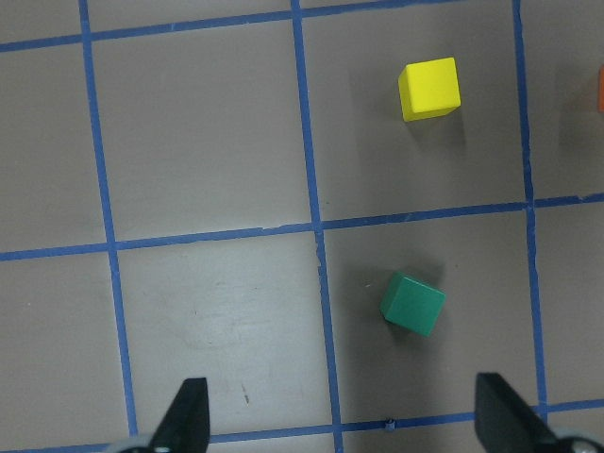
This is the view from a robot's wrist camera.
The z-distance from the camera to pixel (18, 148) is 0.51 m.
Looking through the camera, pixel (207, 293) is about 0.52 m away.
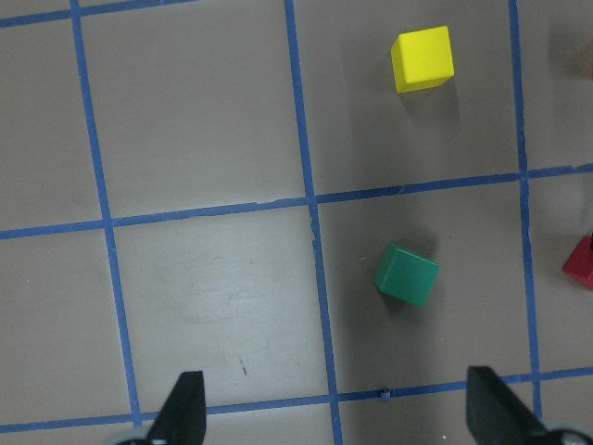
The z-distance from the camera to pixel (55, 368) is 0.53 m.
Looking through the camera, pixel (196, 87) is about 0.49 m away.
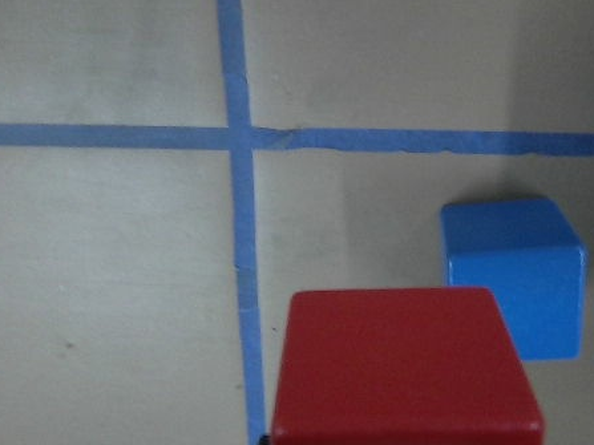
The z-distance from the camera to pixel (590, 219) is 0.26 m.
Looking through the camera, pixel (399, 63) is about 0.25 m away.
